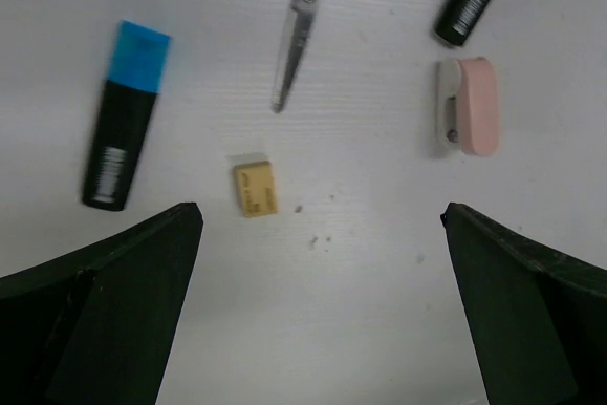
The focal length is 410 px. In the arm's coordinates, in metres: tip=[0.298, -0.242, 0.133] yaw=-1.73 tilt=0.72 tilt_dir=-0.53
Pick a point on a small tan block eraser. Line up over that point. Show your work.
Small tan block eraser: pixel (255, 187)
Going straight down, the gripper lands at: (271, 150)
Gap right in the image ≈ -0.012 m
Gap up in the image ≈ -0.020 m
Image right, in the arm's axes = (cos(yaw), sin(yaw)) = (cos(-1.73), sin(-1.73)) = (-0.159, -0.987)
Image up, in the arm's axes = (-sin(yaw), cos(yaw)) = (0.987, -0.159)
Move = gap right × image right + gap up × image up = -0.012 × (-0.159, -0.987) + (-0.020) × (0.987, -0.159) = (-0.018, 0.015) m
New position = tip + move = (0.298, -0.242) + (-0.018, 0.015) = (0.280, -0.227) m
Distance to move = √((-0.018)² + 0.015²) = 0.023 m
Lined up to begin with (within 0.02 m)? 0.023 ≥ 0.02, so no
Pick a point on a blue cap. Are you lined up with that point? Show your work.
Blue cap: pixel (138, 58)
Going straight down, the gripper lands at: (271, 150)
Gap right in the image ≈ -0.069 m
Gap up in the image ≈ 0.058 m
Image right, in the arm's axes = (cos(yaw), sin(yaw)) = (cos(-1.73), sin(-1.73)) = (-0.159, -0.987)
Image up, in the arm's axes = (-sin(yaw), cos(yaw)) = (0.987, -0.159)
Move = gap right × image right + gap up × image up = -0.069 × (-0.159, -0.987) + 0.058 × (0.987, -0.159) = (0.068, 0.059) m
New position = tip + move = (0.298, -0.242) + (0.068, 0.059) = (0.366, -0.183) m
Distance to move = √(0.068² + 0.059²) = 0.090 m
Lined up (within 0.02 m)? 0.090 ≥ 0.02, so no
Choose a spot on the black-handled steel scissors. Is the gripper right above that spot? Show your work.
Black-handled steel scissors: pixel (299, 24)
Going straight down, the gripper lands at: (271, 150)
Gap right in the image ≈ 0.020 m
Gap up in the image ≈ 0.077 m
Image right, in the arm's axes = (cos(yaw), sin(yaw)) = (cos(-1.73), sin(-1.73)) = (-0.159, -0.987)
Image up, in the arm's axes = (-sin(yaw), cos(yaw)) = (0.987, -0.159)
Move = gap right × image right + gap up × image up = 0.020 × (-0.159, -0.987) + 0.077 × (0.987, -0.159) = (0.073, -0.032) m
New position = tip + move = (0.298, -0.242) + (0.073, -0.032) = (0.371, -0.274) m
Distance to move = √(0.073² + (-0.032)²) = 0.080 m
Lined up (within 0.02 m)? 0.080 ≥ 0.02, so no
